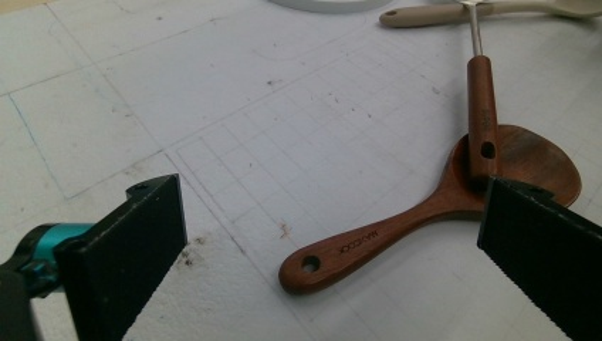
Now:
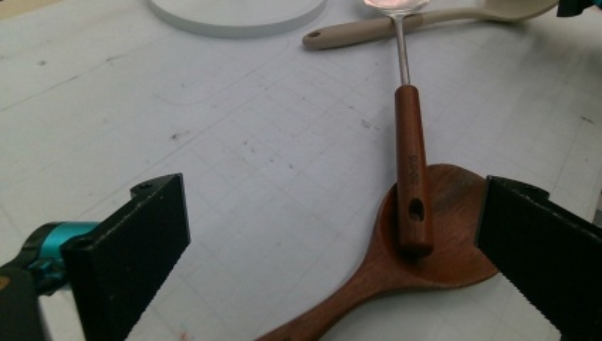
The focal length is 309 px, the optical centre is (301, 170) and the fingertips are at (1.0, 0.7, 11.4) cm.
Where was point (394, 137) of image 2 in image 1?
[465, 97]
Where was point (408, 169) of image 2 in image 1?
[480, 120]
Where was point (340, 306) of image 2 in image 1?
[418, 215]
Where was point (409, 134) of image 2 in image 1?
[482, 93]
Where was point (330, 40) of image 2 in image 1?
[404, 19]
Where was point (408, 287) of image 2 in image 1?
[476, 212]
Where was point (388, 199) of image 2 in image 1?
[459, 145]
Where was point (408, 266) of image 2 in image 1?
[476, 196]
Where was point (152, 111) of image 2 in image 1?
[250, 62]
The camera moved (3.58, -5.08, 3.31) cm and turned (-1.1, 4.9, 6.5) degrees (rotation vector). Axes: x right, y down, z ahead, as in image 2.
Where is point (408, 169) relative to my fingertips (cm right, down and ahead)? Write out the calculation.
Same point in image 1: (480, 120)
Lens distortion: small
Corrected for the turn = (480, 120) rotated by (1.1, -4.9, -6.5) degrees = (440, 98)
Parallax in y = 98 − 169 = -71 px
Pixels from centre = 98 − 170 = -72 px
Depth = (focal length × move down − pixels from centre × move ahead) ÷ parallax = (309 × (-5.08) − (-72) × 3.31) ÷ (-71) = (-1569.72 − (-238.32)) ÷ (-71) = -1331.4 ÷ (-71) = 18.8 cm
Right of the camera = (x − centre x) × depth ÷ focal length = (408 − 301) × 18.8 ÷ 309 = 6.5 cm
Down from the camera = (y − centre y) × depth ÷ focal length = (169 − 170) × 18.8 ÷ 309 = -0.1 cm
Offset = (right, down, depth) − fingertips = (6.5, -0.1, 18.8) − (1.0, 0.7, 11.4) = (5.5, -0.8, 7.4) cm
Would closing now pinch that exact spot? no
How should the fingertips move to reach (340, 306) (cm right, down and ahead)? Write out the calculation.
Same point in image 1: (418, 215)
Lens distortion: small
Corrected for the turn = (418, 215) rotated by (1.1, -4.9, -6.5) degrees = (392, 196)
Parallax in y = 196 − 306 = -110 px
Pixels from centre = 196 − 170 = 26 px
Depth = (focal length × move down − pixels from centre × move ahead) ÷ parallax = (309 × (-5.08) − 26 × 3.31) ÷ (-110) = (-1569.72 − 86.06) ÷ (-110) = -1655.78 ÷ (-110) = 15.1 cm
Right of the camera = (x − centre x) × depth ÷ focal length = (340 − 301) × 15.1 ÷ 309 = 1.9 cm
Down from the camera = (y − centre y) × depth ÷ focal length = (306 − 170) × 15.1 ÷ 309 = 6.6 cm
Offset = (right, down, depth) − fingertips = (1.9, 6.6, 15.1) − (1.0, 0.7, 11.4) = (0.9, 5.9, 3.7) cm
Would closing now pinch that exact spot? no
